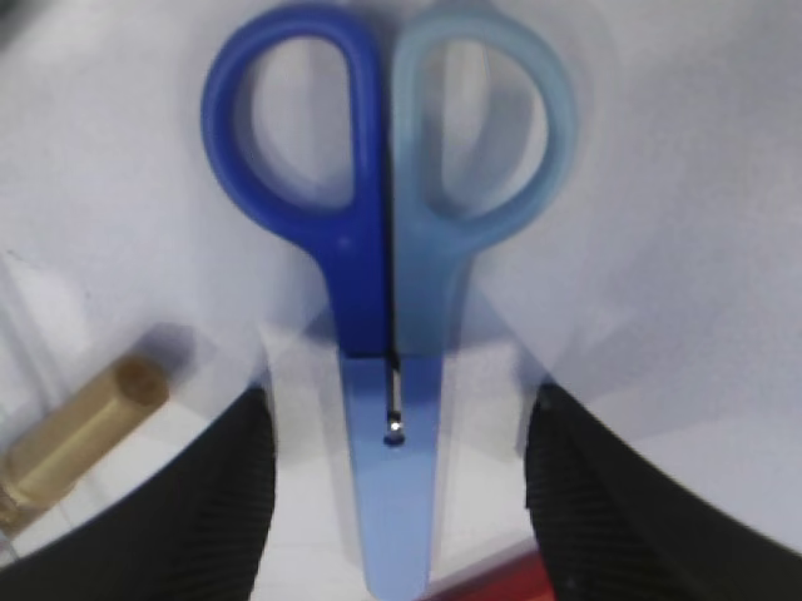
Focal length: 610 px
<question>How distant is the blue scissors at <391, 269> from the gripper fingertips?
[1] 0.6 in
[2] 1.4 in</question>
<answer>[2] 1.4 in</answer>
